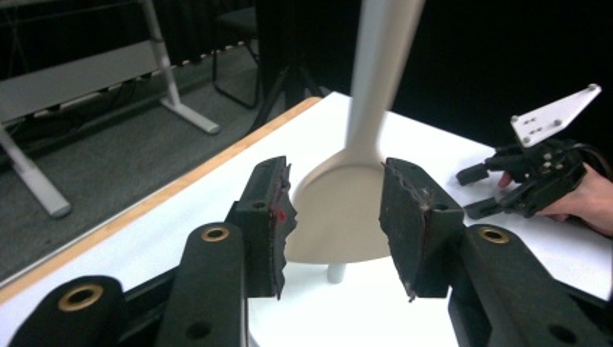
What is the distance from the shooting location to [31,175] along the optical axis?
131.9 centimetres

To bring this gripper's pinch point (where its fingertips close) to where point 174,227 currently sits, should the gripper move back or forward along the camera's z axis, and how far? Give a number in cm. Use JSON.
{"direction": "forward", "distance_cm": 28.8}

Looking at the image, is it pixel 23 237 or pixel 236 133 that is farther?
pixel 236 133

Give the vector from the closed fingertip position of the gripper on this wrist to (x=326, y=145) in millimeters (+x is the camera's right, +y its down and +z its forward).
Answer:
(23, -51, 426)

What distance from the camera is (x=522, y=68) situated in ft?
1.934

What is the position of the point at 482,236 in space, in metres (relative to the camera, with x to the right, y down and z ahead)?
(0.039, 0.014, 0.069)

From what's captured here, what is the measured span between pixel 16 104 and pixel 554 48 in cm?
185.2

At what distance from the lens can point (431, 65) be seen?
0.712m

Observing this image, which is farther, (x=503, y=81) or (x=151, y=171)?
(x=151, y=171)

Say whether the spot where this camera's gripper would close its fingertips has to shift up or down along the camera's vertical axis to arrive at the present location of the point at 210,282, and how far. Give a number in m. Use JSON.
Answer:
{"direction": "down", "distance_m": 0.017}

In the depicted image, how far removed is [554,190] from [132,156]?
159.7cm

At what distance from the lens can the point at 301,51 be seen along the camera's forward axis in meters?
1.447

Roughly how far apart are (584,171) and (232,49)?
8.496ft

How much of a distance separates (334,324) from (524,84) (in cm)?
58.4

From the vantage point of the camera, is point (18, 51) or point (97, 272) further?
point (18, 51)

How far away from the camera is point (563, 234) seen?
0.402m

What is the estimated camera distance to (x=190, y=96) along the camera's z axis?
1.947 meters

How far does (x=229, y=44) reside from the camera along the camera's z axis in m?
2.462

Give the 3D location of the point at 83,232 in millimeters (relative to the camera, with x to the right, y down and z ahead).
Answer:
(-833, 217, 1160)

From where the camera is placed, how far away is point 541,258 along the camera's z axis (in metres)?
0.375

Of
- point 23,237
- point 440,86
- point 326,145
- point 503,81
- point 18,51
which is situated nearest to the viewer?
point 326,145

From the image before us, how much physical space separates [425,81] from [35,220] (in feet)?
4.770

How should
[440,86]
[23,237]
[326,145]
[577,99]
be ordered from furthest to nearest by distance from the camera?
[23,237] → [440,86] → [326,145] → [577,99]

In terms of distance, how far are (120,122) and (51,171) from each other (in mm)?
434

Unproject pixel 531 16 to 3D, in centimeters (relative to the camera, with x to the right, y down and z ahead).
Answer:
(39.4, -27.6, 54.6)

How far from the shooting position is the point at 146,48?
5.131 ft

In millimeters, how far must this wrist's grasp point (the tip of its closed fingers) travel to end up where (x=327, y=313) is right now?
247
